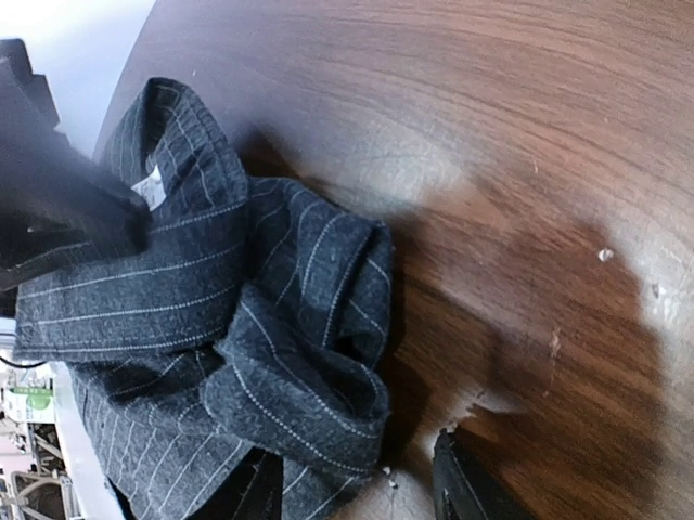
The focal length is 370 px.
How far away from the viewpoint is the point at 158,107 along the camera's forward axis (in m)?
0.16

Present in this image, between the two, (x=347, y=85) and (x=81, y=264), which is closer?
(x=81, y=264)

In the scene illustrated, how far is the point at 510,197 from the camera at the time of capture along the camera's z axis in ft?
0.30

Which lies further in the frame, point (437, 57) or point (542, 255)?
point (437, 57)

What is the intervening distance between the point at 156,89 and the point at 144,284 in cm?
12.6

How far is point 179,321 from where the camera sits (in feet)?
0.30

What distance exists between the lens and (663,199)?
65 millimetres

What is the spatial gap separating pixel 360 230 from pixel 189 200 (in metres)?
0.07

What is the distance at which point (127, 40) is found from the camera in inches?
17.86

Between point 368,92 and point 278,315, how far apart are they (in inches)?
3.39

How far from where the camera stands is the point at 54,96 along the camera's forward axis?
421 millimetres

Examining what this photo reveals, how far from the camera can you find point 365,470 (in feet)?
0.26

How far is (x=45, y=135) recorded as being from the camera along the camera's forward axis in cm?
7.6

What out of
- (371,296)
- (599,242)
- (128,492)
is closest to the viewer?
(599,242)

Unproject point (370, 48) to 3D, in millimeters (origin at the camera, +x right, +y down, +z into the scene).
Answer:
(7, -82, 128)

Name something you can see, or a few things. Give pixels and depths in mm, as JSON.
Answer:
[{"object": "cloth", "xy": [315, 358], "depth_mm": 89}]

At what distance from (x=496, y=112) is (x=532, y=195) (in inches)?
1.09

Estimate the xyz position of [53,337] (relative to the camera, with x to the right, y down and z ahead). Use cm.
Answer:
(-9.8, 2.6, 9.1)
